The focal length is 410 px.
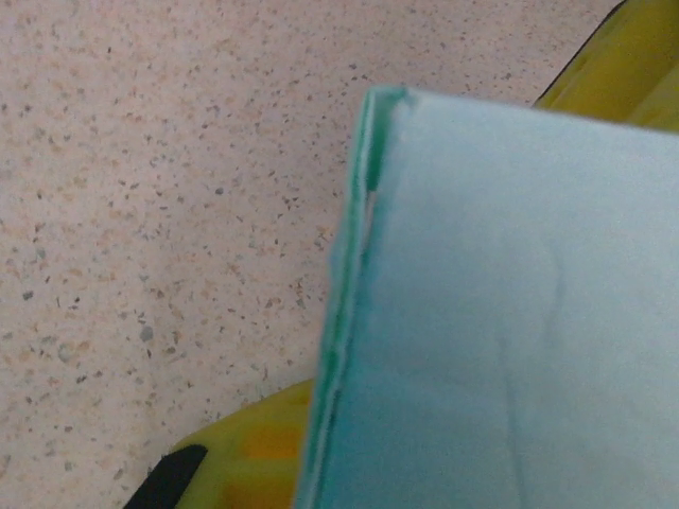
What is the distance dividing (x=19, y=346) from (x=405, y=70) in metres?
0.221

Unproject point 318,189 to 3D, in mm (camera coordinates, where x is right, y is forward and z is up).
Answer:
(-9, 183, 29)

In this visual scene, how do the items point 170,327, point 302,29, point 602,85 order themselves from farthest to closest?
1. point 302,29
2. point 170,327
3. point 602,85

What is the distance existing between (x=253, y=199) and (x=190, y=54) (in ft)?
0.277

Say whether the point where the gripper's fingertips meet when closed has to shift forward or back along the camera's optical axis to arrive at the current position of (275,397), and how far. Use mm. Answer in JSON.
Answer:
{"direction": "forward", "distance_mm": 40}

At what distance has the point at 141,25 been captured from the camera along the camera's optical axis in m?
0.195

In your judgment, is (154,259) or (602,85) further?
(154,259)

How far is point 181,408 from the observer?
132mm

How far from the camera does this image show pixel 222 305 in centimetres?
14.9

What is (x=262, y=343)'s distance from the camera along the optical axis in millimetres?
148

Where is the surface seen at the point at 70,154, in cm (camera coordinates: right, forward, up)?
(-10.4, 15.7, 3.8)

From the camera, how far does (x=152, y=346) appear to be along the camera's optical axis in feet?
0.450

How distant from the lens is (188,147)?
0.173m

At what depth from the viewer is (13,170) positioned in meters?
0.149

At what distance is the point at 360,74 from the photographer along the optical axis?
22.4 cm

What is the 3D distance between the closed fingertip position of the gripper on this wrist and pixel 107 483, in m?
0.080

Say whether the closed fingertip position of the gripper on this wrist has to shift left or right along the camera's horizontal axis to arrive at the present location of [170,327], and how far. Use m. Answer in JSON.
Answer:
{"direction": "left", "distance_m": 0.059}

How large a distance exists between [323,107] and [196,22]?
0.077 m

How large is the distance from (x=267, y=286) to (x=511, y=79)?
21.5 centimetres

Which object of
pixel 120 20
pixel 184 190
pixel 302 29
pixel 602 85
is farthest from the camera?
pixel 302 29

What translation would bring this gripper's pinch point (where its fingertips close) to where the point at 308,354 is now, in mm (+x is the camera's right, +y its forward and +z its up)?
(-13, 59, -3)

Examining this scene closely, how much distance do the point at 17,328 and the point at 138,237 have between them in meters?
0.046

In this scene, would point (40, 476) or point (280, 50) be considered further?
point (280, 50)

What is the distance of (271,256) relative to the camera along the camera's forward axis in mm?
163

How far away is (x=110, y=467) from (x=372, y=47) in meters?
0.233

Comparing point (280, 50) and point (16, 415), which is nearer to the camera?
point (16, 415)

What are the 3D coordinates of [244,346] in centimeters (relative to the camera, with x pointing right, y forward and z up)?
(-3.3, 14.6, -3.3)
